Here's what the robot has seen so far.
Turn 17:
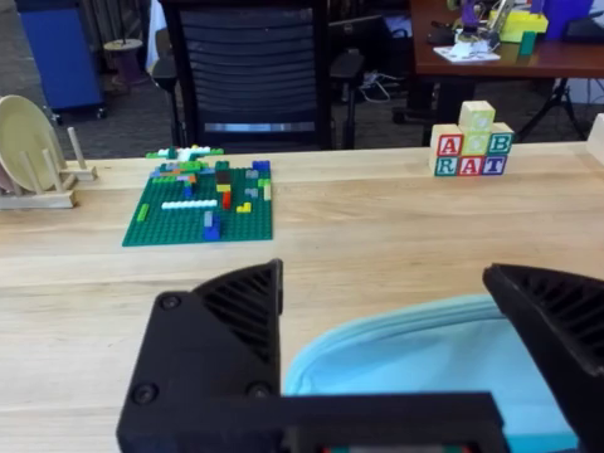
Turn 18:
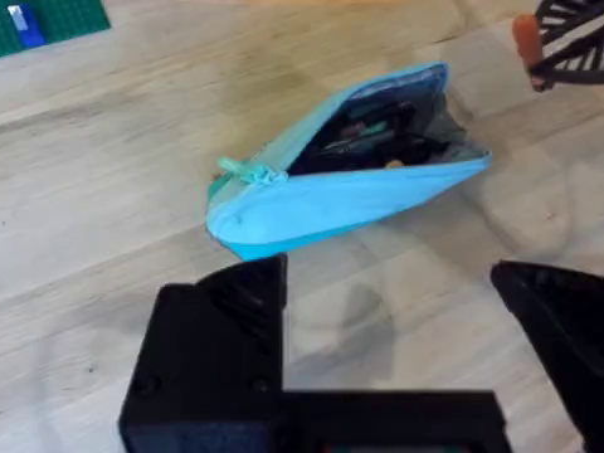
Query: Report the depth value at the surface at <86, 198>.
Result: Around 0.37 m
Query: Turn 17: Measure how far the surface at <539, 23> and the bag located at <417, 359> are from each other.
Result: Around 1.57 m
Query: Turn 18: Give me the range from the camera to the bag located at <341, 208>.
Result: Around 0.36 m
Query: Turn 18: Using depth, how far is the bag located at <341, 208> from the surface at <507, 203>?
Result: Around 0.20 m
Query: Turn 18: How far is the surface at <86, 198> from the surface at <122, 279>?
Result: Around 0.07 m
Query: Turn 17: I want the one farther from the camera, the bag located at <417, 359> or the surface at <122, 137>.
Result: The surface at <122, 137>
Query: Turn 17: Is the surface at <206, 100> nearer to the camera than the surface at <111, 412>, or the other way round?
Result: The surface at <111, 412>
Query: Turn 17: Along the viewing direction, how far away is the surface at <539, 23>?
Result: Around 1.49 m
